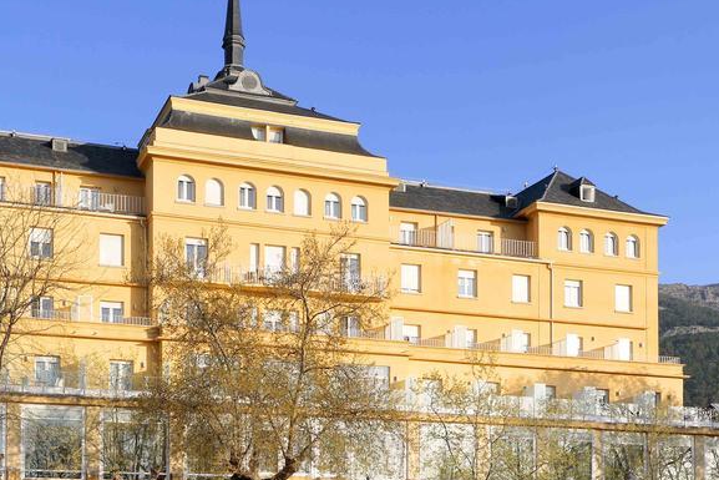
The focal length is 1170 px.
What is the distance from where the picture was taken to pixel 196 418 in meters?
37.0

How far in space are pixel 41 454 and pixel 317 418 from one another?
530 inches

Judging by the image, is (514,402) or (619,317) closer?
(514,402)

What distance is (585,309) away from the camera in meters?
65.1

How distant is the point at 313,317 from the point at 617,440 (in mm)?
21948

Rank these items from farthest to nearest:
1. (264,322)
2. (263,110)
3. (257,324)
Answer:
(263,110) → (264,322) → (257,324)

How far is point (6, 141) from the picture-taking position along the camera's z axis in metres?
56.7

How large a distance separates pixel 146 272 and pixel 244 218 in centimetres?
535

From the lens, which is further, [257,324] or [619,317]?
[619,317]

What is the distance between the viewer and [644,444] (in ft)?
179

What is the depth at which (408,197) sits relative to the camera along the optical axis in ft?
212

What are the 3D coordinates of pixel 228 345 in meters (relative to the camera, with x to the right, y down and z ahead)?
(-4.30, 3.48, 38.34)

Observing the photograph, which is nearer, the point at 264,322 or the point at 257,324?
the point at 257,324

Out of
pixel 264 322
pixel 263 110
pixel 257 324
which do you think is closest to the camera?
pixel 257 324

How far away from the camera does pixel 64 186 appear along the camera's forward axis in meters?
55.9

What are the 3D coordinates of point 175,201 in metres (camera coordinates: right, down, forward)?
(-8.63, -1.83, 54.56)

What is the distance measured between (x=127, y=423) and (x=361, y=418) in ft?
34.4

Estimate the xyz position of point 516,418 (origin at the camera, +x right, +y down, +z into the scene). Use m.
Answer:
(6.69, 7.69, 51.31)

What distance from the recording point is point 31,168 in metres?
55.3

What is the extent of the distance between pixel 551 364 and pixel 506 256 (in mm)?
6804

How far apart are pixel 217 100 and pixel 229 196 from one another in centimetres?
518

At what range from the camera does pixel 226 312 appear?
38989mm

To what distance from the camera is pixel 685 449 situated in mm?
55606
